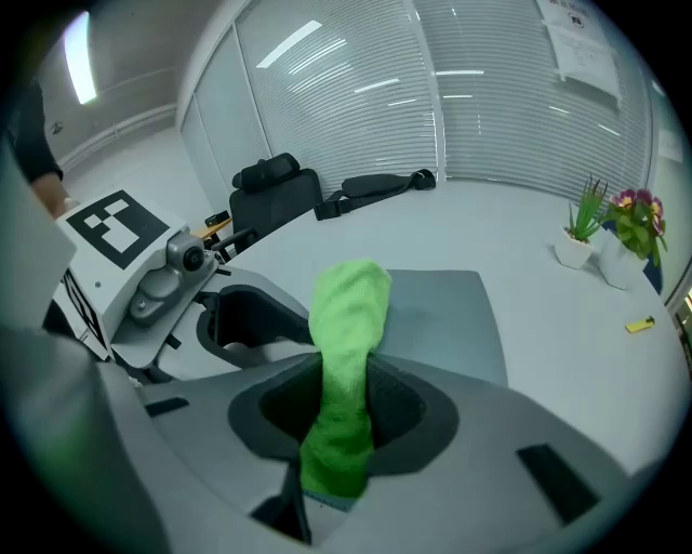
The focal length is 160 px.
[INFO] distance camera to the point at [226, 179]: 1469 millimeters
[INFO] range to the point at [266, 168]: 808 millimeters
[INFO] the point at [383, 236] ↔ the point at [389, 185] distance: 368 millimeters
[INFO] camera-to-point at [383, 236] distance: 293 millimeters
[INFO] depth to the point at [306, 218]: 508 millimeters
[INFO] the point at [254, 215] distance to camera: 864 millimeters
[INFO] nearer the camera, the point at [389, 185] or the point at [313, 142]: The point at [389, 185]
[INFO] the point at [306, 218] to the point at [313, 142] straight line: 649 millimeters
